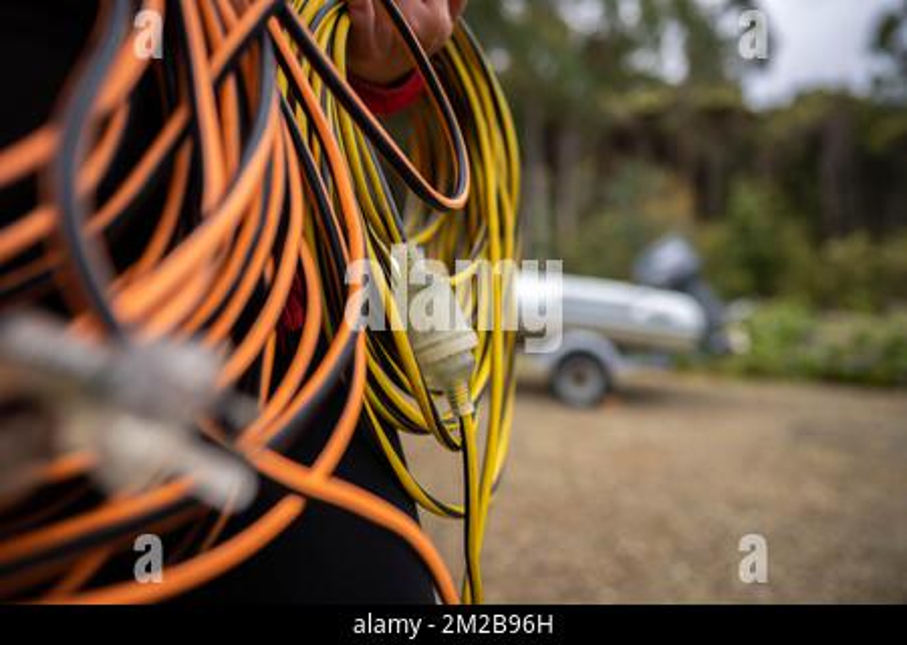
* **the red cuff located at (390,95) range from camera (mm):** 815
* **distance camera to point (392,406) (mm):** 783
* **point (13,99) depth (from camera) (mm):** 725
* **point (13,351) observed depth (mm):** 669
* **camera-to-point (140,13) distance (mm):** 716
